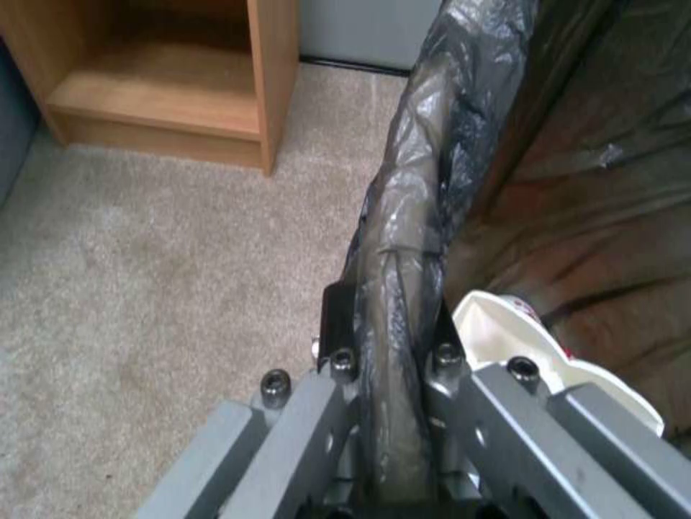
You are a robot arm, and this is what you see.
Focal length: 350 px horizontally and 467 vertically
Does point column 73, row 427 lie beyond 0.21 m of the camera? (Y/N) Y.
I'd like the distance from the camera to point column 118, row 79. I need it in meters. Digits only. 0.673
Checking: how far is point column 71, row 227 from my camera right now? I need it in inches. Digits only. 22.7
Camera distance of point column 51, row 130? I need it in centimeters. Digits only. 66.7
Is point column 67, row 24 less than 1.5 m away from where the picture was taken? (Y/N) Y.
